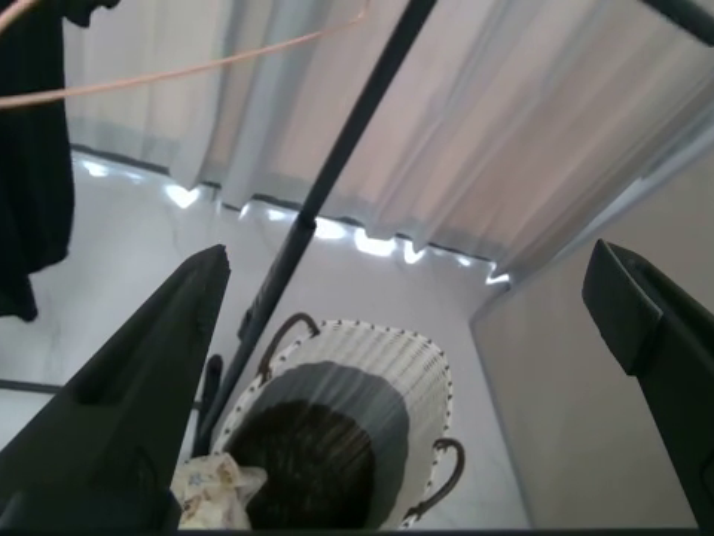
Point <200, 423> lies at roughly 107.4 centimetres from the camera.
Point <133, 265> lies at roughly 127.0 centimetres from the camera.
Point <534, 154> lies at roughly 150.2 centimetres from the camera.
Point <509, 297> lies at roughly 157.7 centimetres from the camera.
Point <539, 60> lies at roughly 120.2 centimetres from the camera.
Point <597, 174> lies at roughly 155.5 centimetres from the camera.
